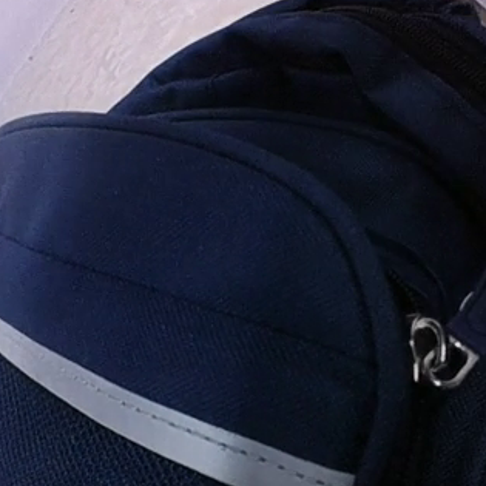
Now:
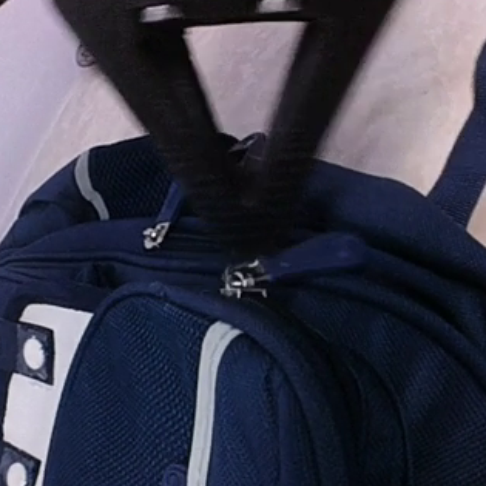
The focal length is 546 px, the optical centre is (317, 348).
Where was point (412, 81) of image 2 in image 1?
hidden
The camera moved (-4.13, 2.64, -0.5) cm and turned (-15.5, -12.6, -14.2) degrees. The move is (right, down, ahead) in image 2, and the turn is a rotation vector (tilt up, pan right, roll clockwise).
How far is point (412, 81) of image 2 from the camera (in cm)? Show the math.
Same point in image 1: hidden, so can't triangulate
Depth ≈ 22.5 cm
